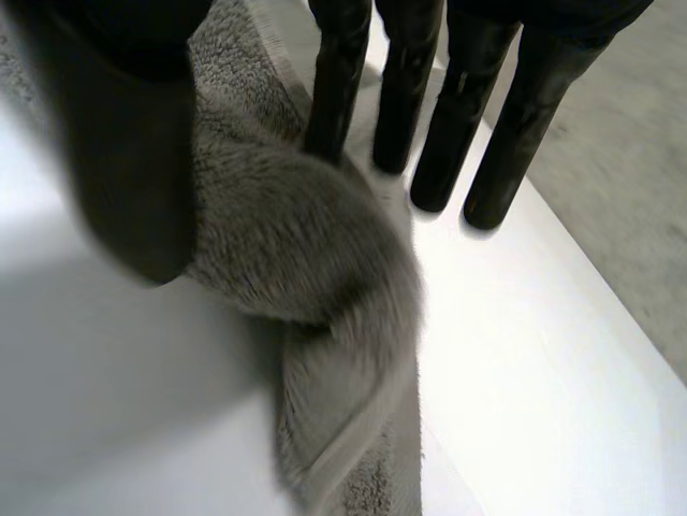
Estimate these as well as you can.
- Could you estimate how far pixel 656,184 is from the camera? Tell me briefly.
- It's roughly 22.0 inches from the lens.
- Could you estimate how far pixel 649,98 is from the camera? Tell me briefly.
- It's roughly 21.4 inches from the lens.
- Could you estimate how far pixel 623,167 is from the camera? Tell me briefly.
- It's roughly 22.6 inches from the lens.
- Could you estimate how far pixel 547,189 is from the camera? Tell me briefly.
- It's roughly 25.0 inches from the lens.
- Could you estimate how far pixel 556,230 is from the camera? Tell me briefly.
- It's roughly 23.3 inches from the lens.
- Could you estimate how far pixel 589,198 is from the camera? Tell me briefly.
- It's roughly 23.8 inches from the lens.
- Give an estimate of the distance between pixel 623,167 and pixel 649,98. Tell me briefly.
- About 3.5 inches, straight-line.
